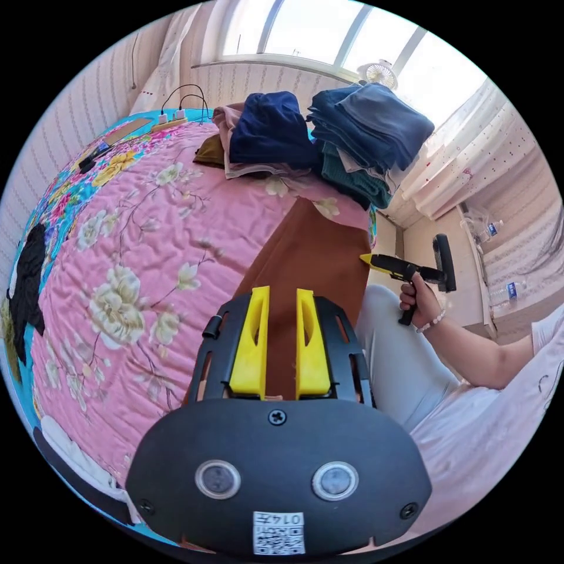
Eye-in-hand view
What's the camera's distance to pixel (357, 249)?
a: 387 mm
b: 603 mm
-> a
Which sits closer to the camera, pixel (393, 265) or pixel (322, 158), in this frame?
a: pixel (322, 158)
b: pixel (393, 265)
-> b
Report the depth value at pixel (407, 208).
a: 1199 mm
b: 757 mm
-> a
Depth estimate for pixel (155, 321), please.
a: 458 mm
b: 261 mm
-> b
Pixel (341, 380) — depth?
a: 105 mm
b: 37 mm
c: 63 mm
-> c
